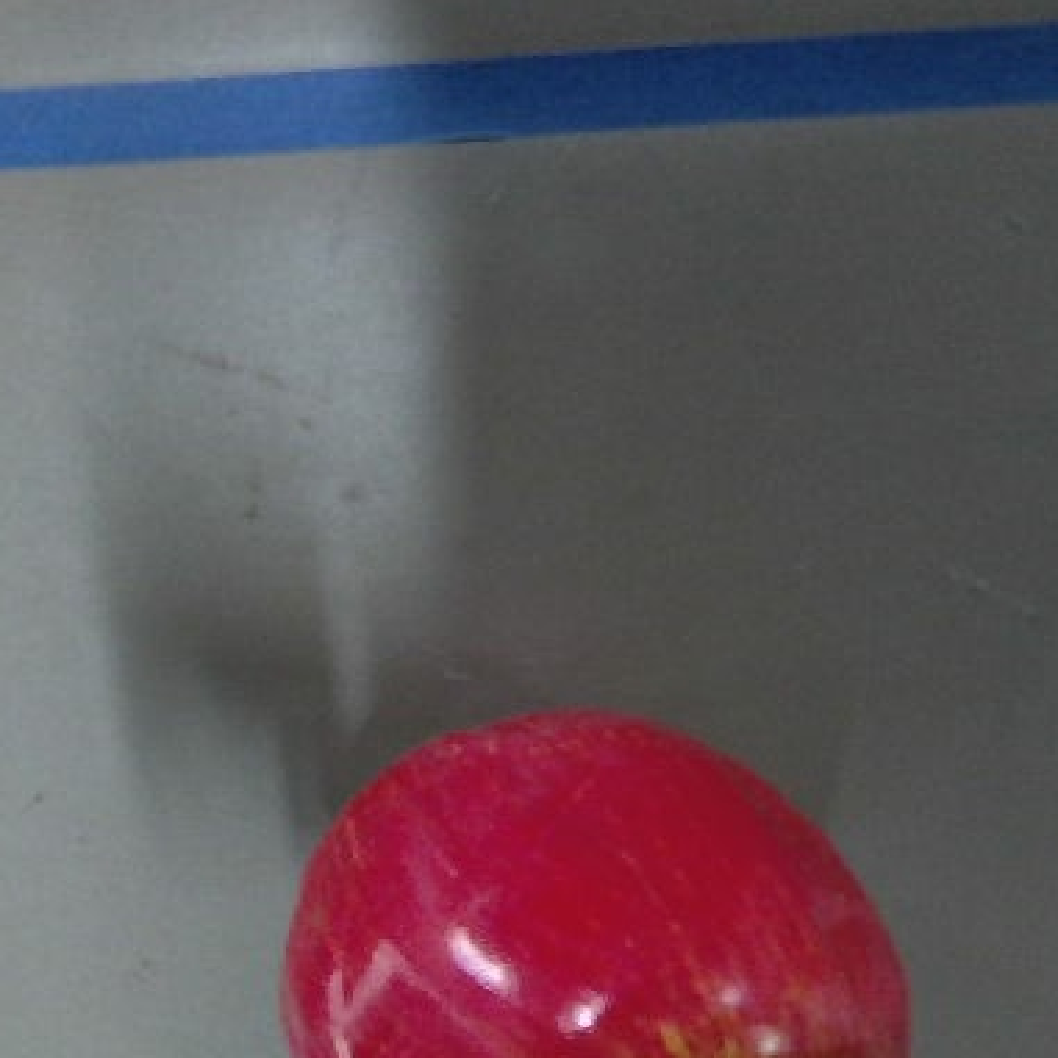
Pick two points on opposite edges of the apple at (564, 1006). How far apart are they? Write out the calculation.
Actual size ≈ 7.7 cm
Endpoints: (281, 1006), (906, 1006)
Size in pixels = 906 − 281 = 625 px
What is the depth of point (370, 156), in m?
0.173
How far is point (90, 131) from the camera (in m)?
0.171
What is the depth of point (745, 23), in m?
0.169
